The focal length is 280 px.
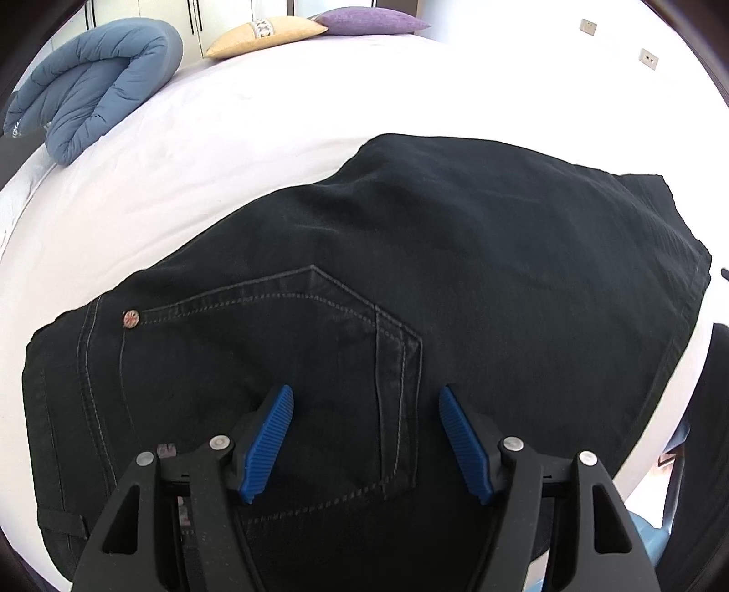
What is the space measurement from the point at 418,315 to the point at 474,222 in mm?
68

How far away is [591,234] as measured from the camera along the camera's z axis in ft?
0.507

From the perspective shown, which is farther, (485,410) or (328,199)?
(328,199)

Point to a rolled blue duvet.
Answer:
(95, 91)

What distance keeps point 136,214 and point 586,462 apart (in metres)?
0.374

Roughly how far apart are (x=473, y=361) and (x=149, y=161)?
0.433 m

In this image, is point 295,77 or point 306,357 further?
point 295,77

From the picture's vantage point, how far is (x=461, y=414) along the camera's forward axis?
0.092 metres

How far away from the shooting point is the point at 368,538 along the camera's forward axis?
93 mm

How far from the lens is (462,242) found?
0.470 ft

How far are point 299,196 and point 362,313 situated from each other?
0.089 metres

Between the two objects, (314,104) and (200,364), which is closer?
(200,364)

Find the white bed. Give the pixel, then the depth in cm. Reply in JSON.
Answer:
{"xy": [255, 118], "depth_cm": 27.9}

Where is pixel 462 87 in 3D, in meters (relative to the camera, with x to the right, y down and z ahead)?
(0.164, -0.389, 0.344)

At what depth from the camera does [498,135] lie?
0.879 ft

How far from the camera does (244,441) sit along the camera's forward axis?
77mm

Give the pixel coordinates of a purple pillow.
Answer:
[369,20]

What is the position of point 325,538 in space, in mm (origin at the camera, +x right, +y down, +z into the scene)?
(-18, 99, 93)

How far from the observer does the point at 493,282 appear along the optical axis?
136 mm

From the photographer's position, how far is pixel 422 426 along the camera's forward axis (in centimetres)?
11.3

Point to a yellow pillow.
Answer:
(264,32)
